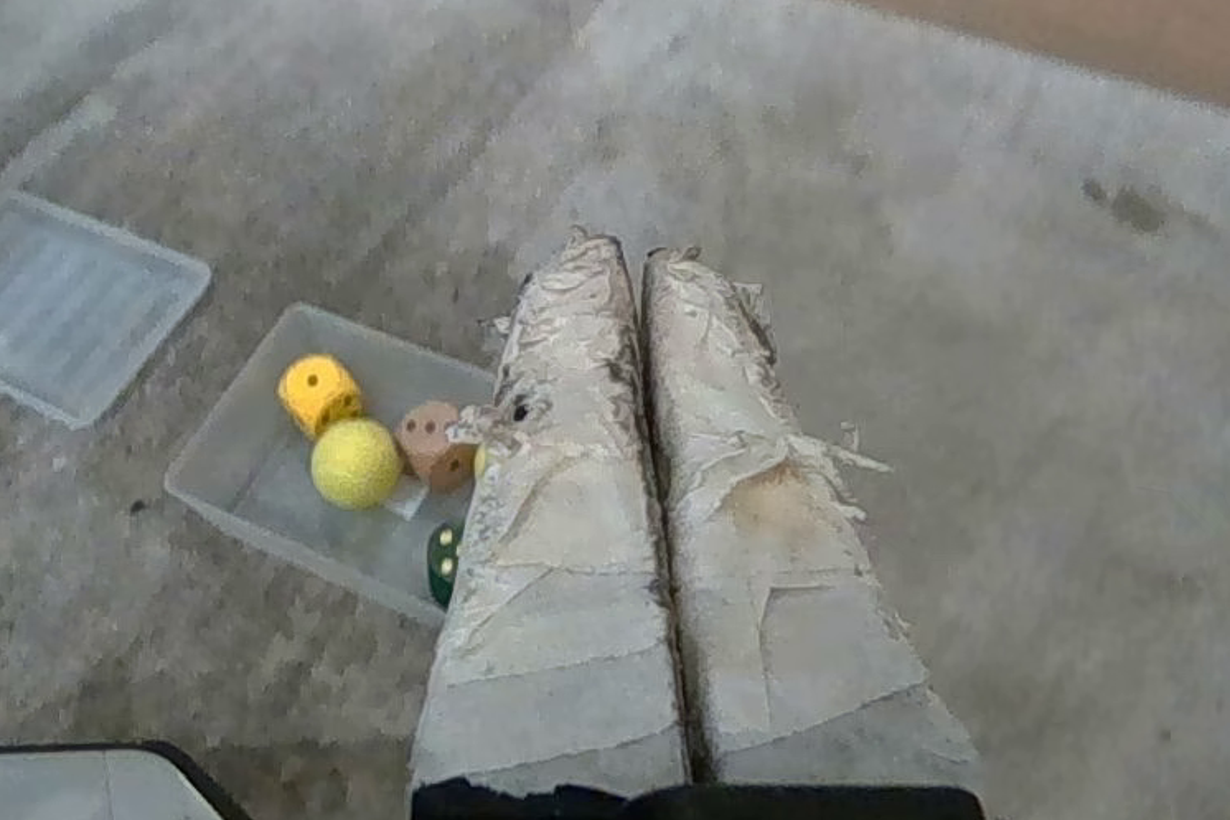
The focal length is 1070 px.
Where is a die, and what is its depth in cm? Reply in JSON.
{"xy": [439, 457], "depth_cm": 77.5}
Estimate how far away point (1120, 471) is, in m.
0.77
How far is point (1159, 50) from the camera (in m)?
1.01
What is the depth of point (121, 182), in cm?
105.2
